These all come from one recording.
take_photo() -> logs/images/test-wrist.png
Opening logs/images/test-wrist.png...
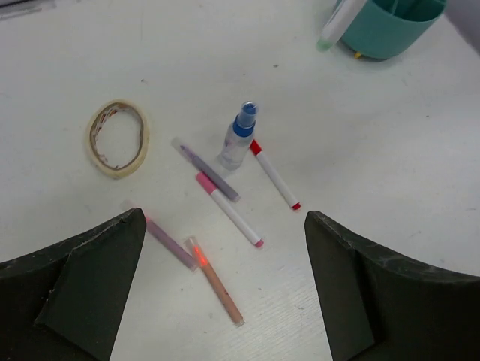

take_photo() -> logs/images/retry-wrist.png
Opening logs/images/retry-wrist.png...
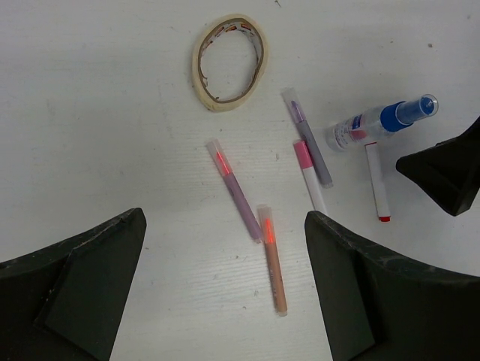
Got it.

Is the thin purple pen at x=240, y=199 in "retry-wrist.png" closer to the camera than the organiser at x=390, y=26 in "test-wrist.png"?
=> Yes.
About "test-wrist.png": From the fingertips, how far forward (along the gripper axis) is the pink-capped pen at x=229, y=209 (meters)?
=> 0.134
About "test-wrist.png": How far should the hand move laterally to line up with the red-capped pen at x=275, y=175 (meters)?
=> right 0.060
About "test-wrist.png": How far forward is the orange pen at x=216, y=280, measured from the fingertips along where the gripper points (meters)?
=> 0.051
